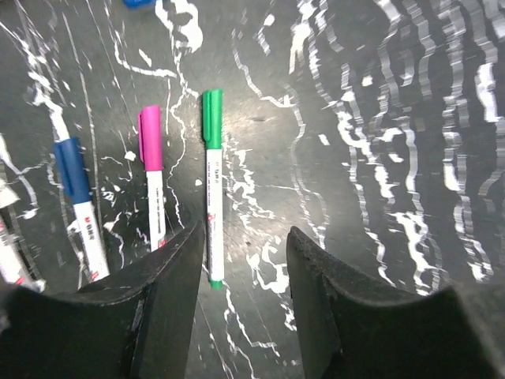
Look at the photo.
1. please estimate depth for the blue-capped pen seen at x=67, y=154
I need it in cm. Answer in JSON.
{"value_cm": 19}
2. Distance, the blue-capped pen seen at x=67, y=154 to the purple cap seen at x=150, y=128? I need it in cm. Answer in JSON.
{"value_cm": 5}
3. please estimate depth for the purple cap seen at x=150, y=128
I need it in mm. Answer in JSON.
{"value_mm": 196}
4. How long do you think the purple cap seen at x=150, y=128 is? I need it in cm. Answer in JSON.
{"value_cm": 4}
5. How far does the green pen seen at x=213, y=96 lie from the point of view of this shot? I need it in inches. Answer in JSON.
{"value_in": 8}
